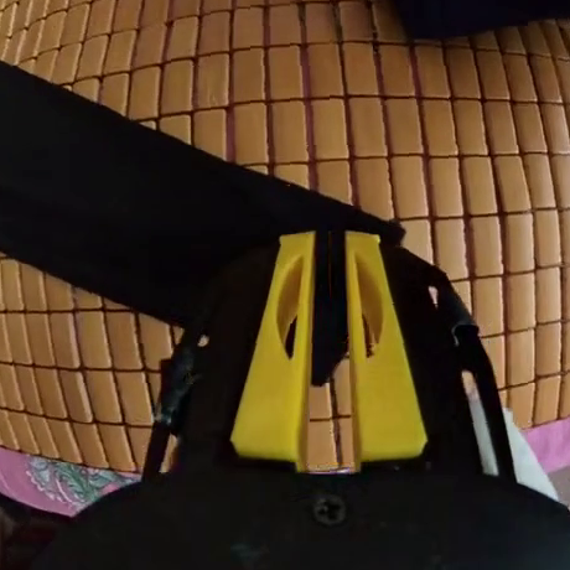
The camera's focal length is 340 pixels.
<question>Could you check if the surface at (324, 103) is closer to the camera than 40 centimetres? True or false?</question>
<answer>true</answer>
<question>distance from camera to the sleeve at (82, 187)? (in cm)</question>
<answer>~20.9 centimetres</answer>
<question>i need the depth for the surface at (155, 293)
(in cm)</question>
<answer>~21.5 centimetres</answer>
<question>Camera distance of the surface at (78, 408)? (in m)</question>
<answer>~0.230 metres</answer>
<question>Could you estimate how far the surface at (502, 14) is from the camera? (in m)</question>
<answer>~0.147 metres</answer>
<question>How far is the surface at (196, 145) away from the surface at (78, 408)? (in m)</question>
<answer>~0.206 metres</answer>
